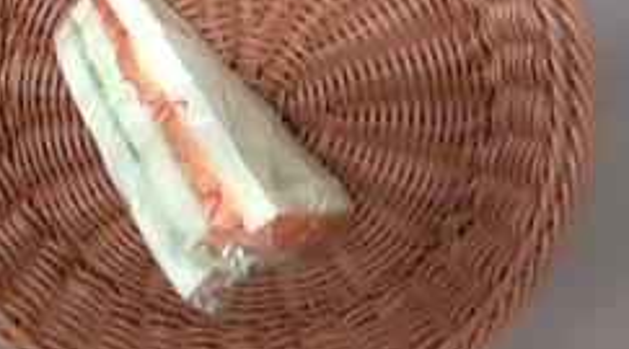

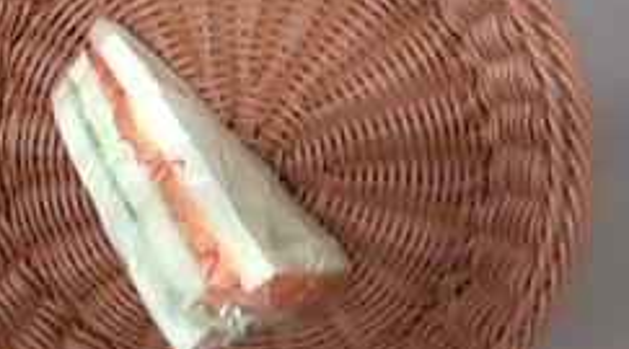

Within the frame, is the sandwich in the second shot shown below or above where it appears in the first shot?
below
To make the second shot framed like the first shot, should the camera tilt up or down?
down
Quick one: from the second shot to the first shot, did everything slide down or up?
up
